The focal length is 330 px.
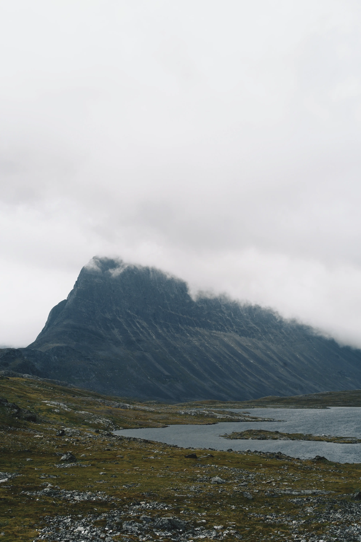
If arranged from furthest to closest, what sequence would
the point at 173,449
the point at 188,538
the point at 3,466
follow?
the point at 173,449, the point at 3,466, the point at 188,538

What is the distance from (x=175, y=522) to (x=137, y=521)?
10.1 ft

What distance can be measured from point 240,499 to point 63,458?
27.9 metres

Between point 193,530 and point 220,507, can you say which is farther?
point 220,507

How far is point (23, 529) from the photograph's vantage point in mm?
23172

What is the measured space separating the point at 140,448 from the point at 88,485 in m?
40.0

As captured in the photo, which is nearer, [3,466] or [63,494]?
[63,494]

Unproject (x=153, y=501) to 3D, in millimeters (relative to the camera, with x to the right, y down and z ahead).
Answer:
(-2593, 21846, 31312)

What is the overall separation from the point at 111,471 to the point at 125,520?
21.1 metres

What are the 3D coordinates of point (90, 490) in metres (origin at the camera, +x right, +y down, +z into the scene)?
(-9.27, 22.50, 33.91)

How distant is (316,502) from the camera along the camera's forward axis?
3316 centimetres

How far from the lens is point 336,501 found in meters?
33.5

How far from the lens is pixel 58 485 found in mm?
34875

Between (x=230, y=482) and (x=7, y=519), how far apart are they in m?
28.0

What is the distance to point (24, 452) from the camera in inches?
1953

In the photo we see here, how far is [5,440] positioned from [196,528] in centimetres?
4371

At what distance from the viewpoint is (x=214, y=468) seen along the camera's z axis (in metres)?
53.2

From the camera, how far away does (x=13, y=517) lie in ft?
82.6

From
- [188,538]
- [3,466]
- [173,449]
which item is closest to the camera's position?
[188,538]

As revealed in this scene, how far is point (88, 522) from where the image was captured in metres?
25.1

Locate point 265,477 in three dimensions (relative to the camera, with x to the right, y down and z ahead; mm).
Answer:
(12261, 29729, 47656)

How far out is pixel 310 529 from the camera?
2541 cm

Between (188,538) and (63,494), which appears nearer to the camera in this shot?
(188,538)
